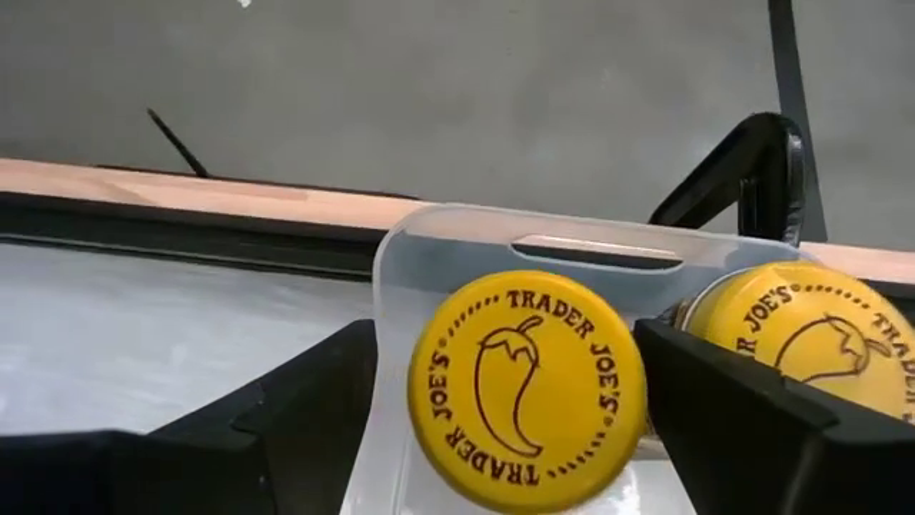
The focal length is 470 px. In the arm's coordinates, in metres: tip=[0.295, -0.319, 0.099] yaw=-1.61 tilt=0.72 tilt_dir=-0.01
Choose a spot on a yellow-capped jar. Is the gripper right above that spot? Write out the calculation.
Yellow-capped jar: at (528, 389)
Going straight down, the gripper lands at: (509, 338)
Gap right in the picture: about 0.003 m
Gap up in the picture: about -0.013 m
Picture right, in the arm's axes = (cos(yaw), sin(yaw)) = (cos(-1.61), sin(-1.61)) = (-0.039, -0.999)
Picture up, in the arm's axes = (-sin(yaw), cos(yaw)) = (0.999, -0.039)
Move = gap right * picture right + gap up * picture up = 0.003 * (-0.039, -0.999) + (-0.013) * (0.999, -0.039) = (-0.013, -0.002) m
Target = tip + move = (0.295, -0.319) + (-0.013, -0.002) = (0.282, -0.321) m
Length of the move = sqrt((-0.013)^2 + (-0.002)^2) = 0.013 m
Lined up (within 0.02 m)? 0.013 < 0.02, so yes
